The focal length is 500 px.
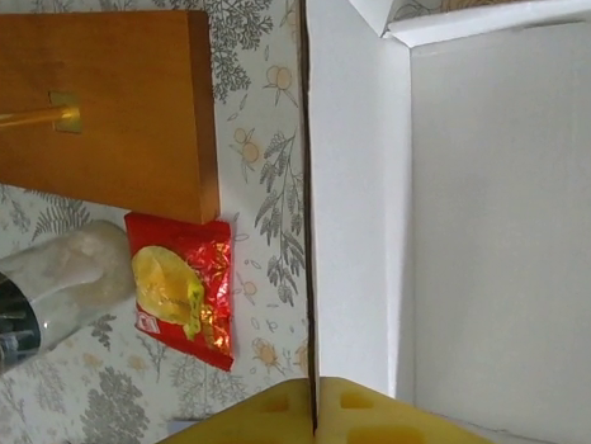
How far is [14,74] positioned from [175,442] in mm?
338

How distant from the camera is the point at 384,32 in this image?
210 millimetres

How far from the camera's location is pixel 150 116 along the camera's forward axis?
290 mm

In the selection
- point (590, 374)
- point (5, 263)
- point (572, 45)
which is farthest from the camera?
point (5, 263)

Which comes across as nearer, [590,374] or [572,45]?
[572,45]

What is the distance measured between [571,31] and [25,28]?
309mm

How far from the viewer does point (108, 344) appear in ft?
1.364

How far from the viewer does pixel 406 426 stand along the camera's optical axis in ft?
0.235

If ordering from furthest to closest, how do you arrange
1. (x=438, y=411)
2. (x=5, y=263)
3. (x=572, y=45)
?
(x=5, y=263)
(x=438, y=411)
(x=572, y=45)

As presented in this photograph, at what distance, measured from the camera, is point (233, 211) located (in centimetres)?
30.6

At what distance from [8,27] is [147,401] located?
29.8cm

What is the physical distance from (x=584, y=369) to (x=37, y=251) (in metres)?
0.313

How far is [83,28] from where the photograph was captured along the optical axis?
0.957ft

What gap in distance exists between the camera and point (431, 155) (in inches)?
9.38

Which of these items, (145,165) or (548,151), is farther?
(145,165)

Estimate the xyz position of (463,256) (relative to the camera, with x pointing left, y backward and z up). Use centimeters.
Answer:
(-8.1, -23.7, -1.7)

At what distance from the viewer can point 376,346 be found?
0.753 ft

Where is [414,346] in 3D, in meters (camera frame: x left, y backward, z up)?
(-0.063, -0.261, -0.066)

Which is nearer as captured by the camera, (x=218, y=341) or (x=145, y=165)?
(x=145, y=165)

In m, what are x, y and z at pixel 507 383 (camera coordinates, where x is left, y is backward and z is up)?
(-0.103, -0.237, -0.079)

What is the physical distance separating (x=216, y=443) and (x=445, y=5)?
20.6cm

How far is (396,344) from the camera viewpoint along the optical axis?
24.7cm

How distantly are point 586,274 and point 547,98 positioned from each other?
0.078m
